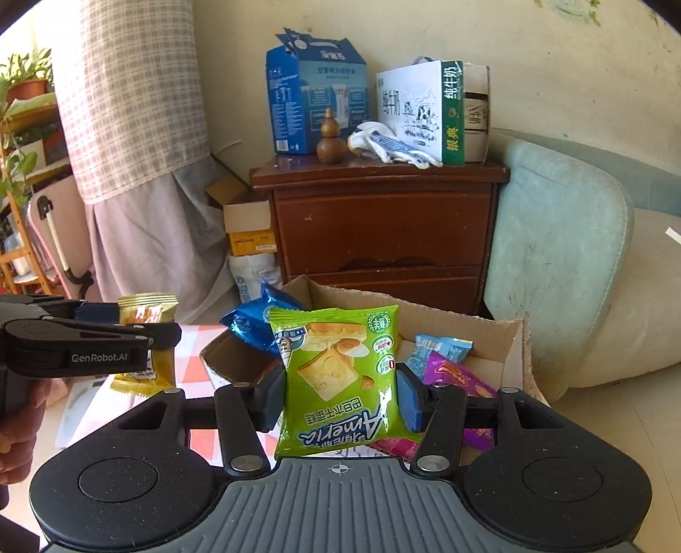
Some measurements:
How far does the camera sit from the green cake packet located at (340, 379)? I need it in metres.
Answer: About 0.126 m
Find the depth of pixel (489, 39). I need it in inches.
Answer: About 25.3 in
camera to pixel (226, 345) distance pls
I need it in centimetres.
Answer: About 30.7 cm
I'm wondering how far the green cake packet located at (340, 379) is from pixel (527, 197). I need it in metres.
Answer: About 0.506 m
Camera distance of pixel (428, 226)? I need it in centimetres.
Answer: About 59.9 cm
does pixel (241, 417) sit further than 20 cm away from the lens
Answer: Nope
